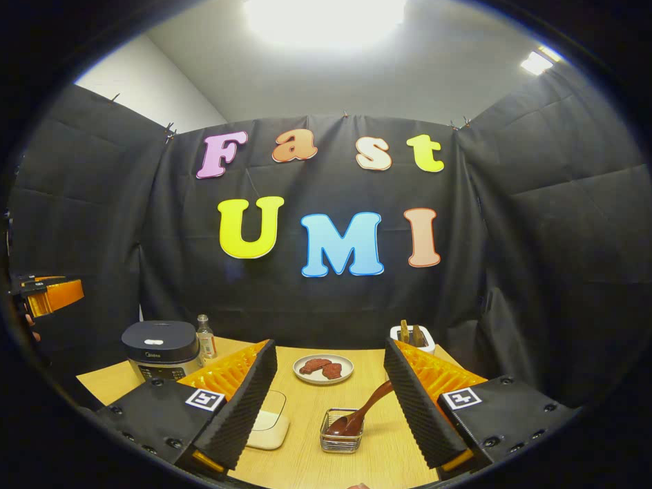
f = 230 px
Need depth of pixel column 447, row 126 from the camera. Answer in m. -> 1.069
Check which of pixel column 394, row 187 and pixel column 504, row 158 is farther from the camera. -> pixel column 394, row 187
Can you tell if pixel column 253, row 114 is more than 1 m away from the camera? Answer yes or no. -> Yes
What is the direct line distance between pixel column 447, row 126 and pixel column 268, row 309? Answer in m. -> 1.615
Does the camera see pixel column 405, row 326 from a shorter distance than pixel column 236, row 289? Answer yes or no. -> Yes
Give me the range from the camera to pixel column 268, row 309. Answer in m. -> 0.940
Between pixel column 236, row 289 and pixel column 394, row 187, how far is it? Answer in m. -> 0.939
